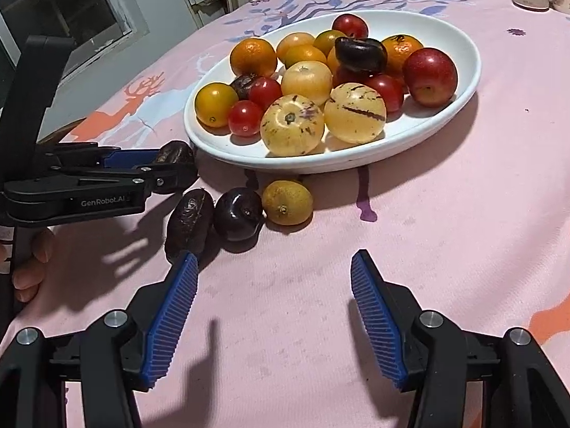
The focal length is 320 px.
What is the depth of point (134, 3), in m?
1.252
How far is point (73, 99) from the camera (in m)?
1.145
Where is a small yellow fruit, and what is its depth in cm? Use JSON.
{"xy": [287, 203], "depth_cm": 17.4}
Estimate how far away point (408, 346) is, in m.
0.069
